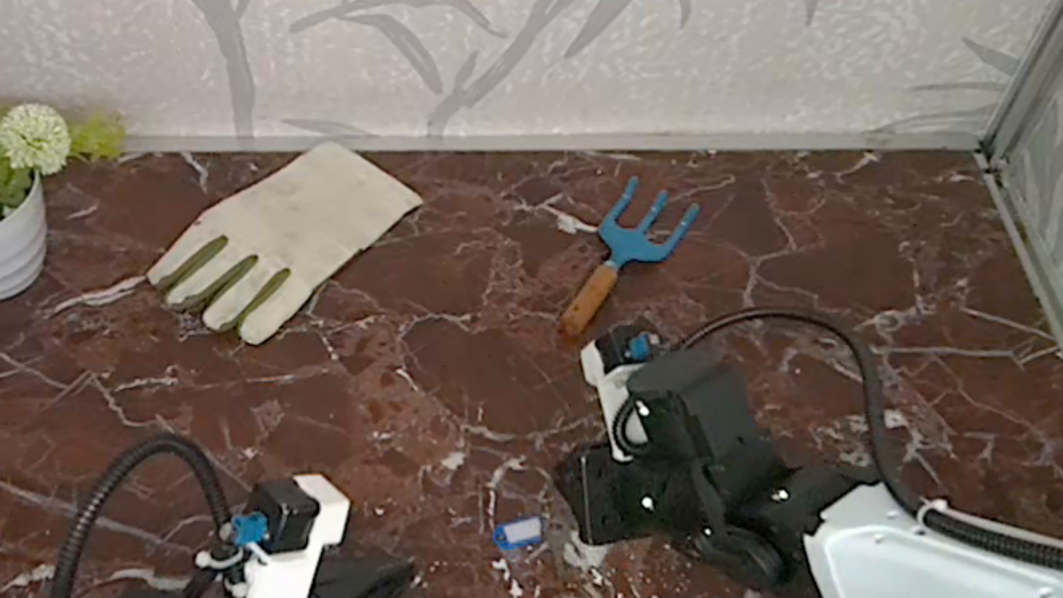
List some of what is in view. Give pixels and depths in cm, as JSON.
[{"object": "cream green gardening glove", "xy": [254, 265], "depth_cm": 111.6}]
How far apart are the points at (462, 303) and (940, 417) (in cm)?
43.4
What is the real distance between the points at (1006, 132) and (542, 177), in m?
0.50
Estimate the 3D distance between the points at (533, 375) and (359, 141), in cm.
34.8
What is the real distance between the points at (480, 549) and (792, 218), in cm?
48.9
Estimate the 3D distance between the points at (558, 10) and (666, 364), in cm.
51.7
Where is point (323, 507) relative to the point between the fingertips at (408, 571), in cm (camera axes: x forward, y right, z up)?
-9.6, -4.7, 6.0
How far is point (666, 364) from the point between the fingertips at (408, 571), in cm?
20.8
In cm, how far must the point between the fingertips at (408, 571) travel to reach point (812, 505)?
24.0
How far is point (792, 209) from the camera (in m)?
1.19
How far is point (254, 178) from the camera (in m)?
1.21
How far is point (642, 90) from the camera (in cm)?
124.4
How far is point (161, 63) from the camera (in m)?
1.21
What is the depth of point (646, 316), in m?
1.10
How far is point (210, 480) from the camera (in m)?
0.61
